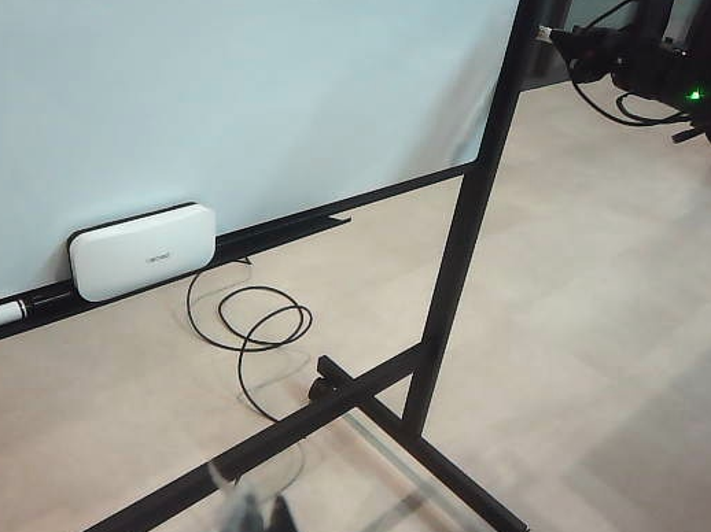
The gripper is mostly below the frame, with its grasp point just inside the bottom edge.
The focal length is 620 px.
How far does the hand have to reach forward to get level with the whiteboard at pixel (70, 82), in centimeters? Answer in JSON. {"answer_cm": 39.7}
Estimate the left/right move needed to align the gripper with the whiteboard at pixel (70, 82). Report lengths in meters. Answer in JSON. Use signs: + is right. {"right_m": -0.177}
